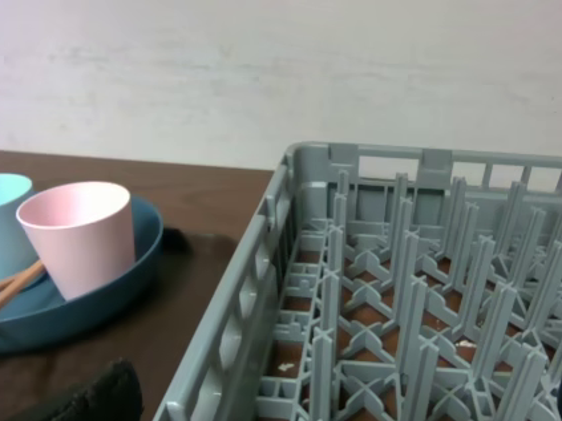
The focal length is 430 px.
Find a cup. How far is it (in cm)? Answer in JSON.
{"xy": [65, 241], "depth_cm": 30.3}
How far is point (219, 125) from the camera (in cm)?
60.1
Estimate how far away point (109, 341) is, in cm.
32.5
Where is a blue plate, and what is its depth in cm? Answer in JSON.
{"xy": [41, 319], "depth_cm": 28.3}
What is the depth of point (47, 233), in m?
0.30
